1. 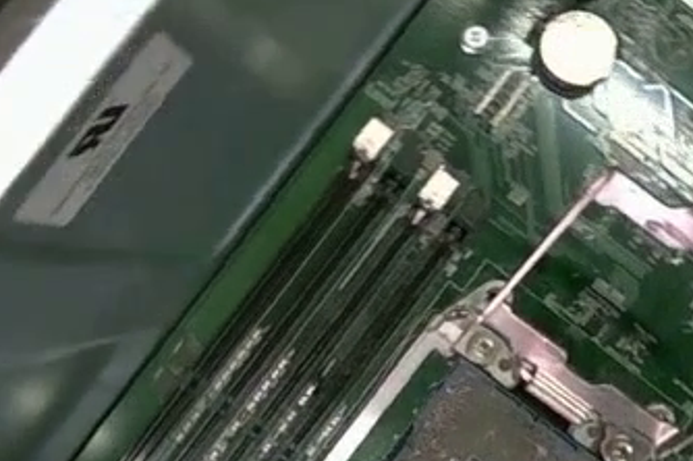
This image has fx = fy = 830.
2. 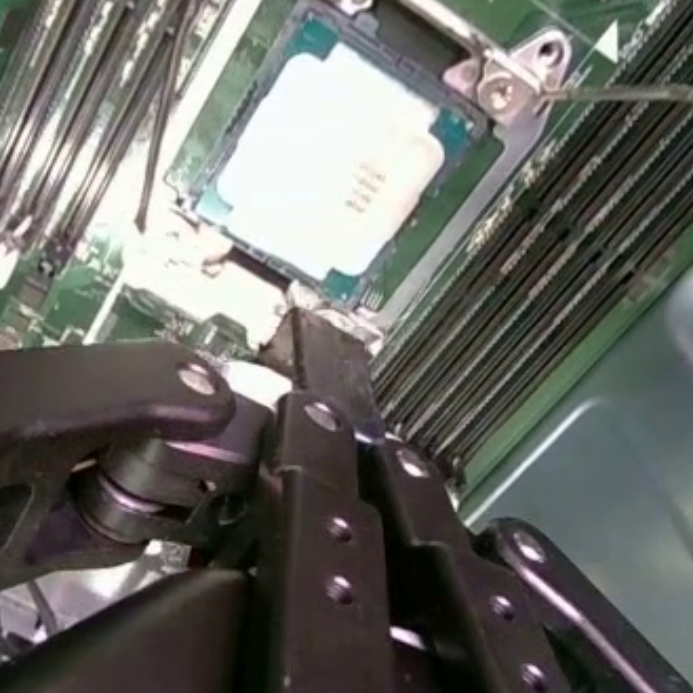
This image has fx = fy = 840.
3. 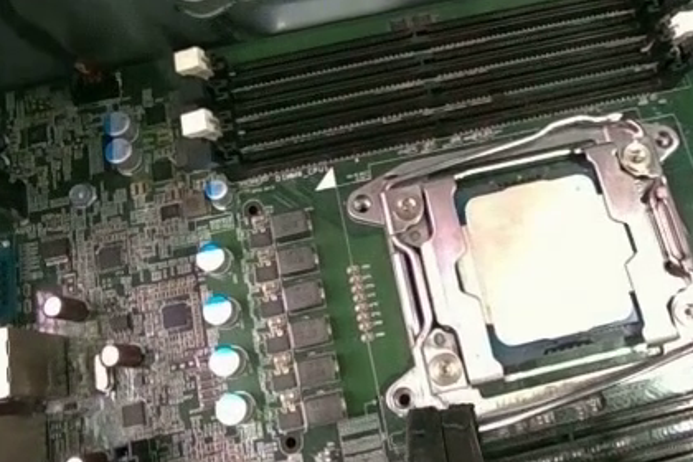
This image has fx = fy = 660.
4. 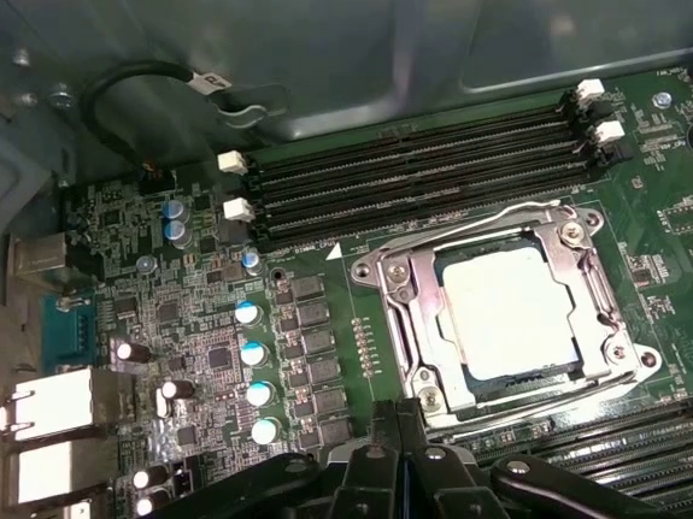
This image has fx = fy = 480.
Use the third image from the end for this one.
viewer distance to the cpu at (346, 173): 19.8 cm.
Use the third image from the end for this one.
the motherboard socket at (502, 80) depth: 18.6 cm.
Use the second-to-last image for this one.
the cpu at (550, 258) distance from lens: 18.5 cm.
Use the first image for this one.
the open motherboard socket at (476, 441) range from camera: 22.0 cm.
